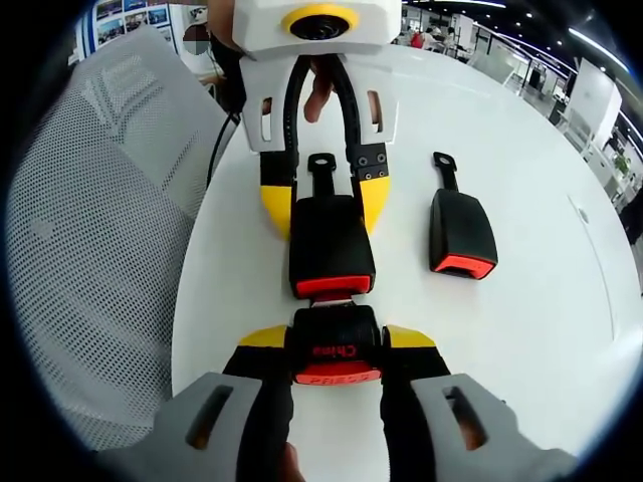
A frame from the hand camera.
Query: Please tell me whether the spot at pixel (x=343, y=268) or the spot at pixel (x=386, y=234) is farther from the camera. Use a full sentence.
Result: Of the spot at pixel (x=343, y=268) and the spot at pixel (x=386, y=234), the one with the larger depth is the spot at pixel (x=386, y=234).
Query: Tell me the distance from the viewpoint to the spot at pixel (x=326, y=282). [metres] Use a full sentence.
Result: From the viewpoint of this photo, the spot at pixel (x=326, y=282) is 0.129 m away.
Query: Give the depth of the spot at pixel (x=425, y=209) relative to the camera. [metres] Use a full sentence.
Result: The picture puts the spot at pixel (x=425, y=209) at a depth of 0.196 m.
